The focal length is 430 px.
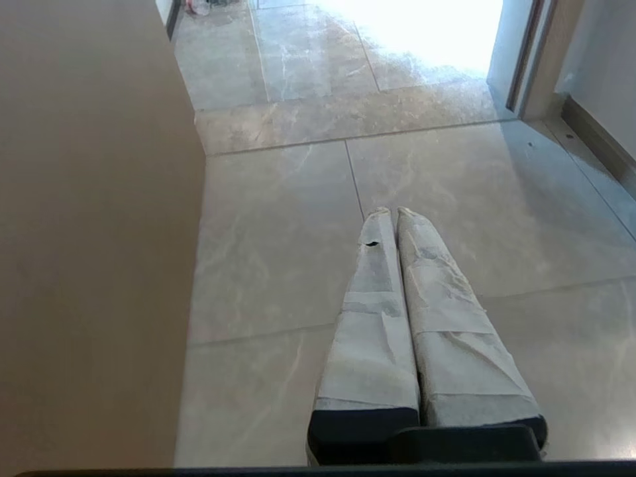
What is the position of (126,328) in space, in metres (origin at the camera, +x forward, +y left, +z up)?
(0.632, 0.269, -0.128)

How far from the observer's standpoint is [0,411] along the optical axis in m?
0.387

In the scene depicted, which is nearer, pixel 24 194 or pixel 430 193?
pixel 24 194

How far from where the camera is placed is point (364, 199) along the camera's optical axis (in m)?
1.102

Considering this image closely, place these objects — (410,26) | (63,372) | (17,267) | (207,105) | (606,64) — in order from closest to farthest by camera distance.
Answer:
(17,267)
(63,372)
(606,64)
(207,105)
(410,26)

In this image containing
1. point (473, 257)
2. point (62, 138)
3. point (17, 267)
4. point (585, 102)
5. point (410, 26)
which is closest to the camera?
point (17, 267)

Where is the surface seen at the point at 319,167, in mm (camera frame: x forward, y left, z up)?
(1203, -6, 195)

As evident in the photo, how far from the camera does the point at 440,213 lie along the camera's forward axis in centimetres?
104.4

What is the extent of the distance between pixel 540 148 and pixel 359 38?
905 mm

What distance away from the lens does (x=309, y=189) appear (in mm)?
1143

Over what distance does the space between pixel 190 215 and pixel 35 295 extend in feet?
1.908

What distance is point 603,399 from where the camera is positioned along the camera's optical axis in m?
0.709

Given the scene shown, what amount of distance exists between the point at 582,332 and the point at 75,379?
839mm

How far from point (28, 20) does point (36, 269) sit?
0.943 ft

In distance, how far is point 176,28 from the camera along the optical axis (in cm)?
191.8

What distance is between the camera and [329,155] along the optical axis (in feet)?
4.056

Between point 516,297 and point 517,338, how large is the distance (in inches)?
3.86

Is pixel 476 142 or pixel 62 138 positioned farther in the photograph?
pixel 476 142

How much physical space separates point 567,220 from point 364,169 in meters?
0.531

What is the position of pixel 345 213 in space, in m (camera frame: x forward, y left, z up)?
(1.074, -0.069, 0.061)

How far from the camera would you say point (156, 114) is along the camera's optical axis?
35.68 inches

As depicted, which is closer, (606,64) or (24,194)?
(24,194)

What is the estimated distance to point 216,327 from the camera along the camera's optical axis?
889 millimetres
